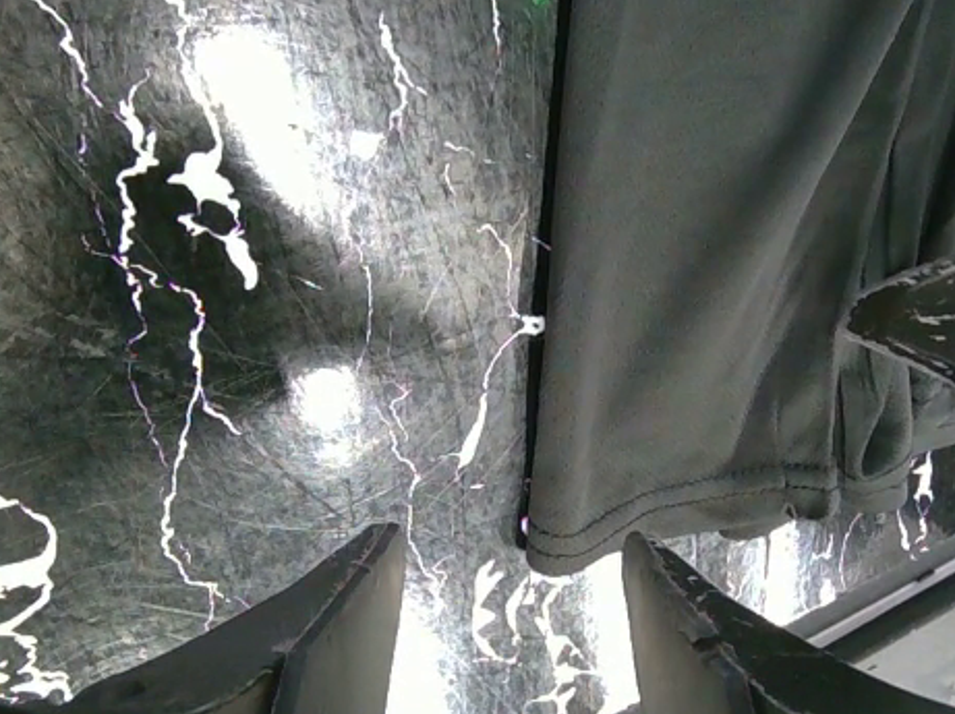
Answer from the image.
How far forward along the approach axis does the black cloth at (806, 119) sit relative to the gripper's fingertips?

11.6cm.

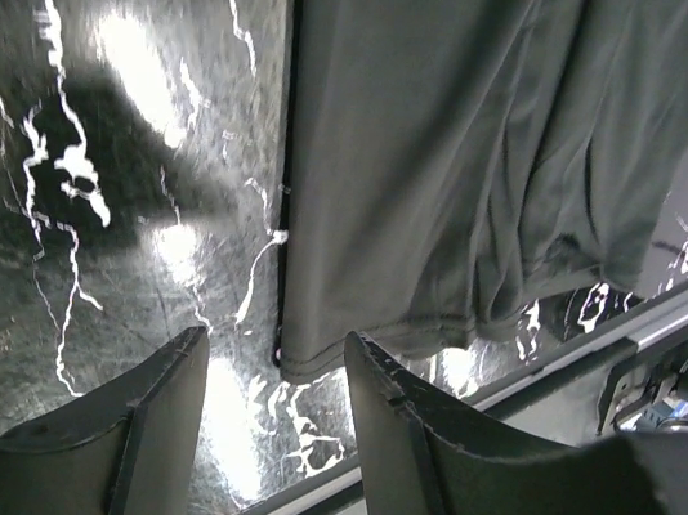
How far forward along the approach axis does the black cloth at (491, 131) sit relative to the gripper's fingertips?

11.0cm.

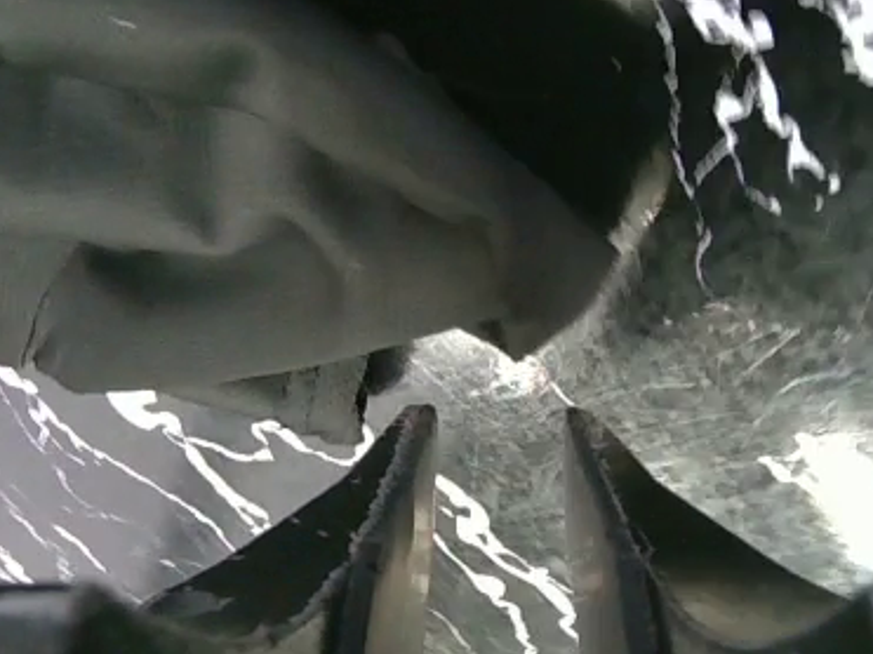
How far forward along the approach axis does the dark cloth at (57, 142) sit relative to the gripper's fingertips?

2.2cm.

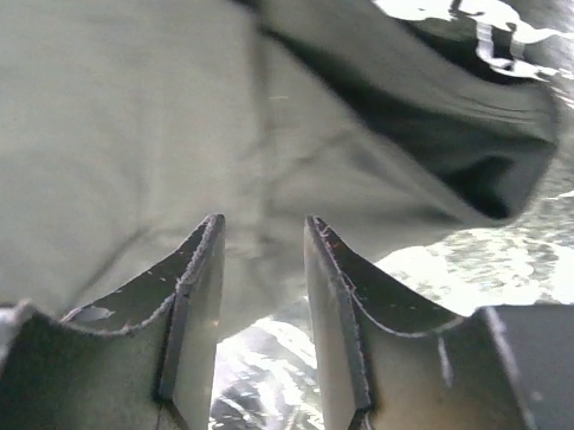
How far forward along the approach axis does the black cloth at (126, 61) sit relative to the gripper's fingertips?

10.3cm.

